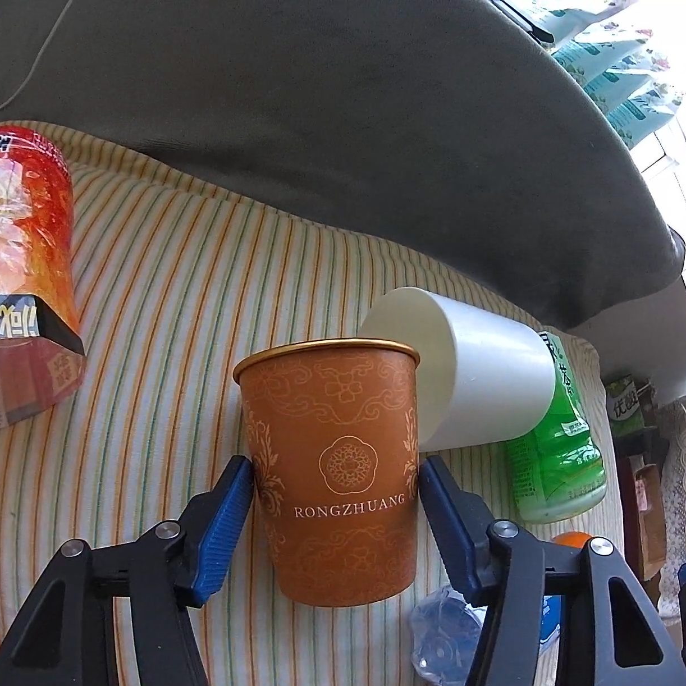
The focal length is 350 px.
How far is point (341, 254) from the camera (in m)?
0.213
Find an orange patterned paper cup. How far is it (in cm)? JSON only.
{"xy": [338, 478], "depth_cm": 9.6}
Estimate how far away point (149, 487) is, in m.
0.117
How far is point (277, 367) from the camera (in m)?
0.101
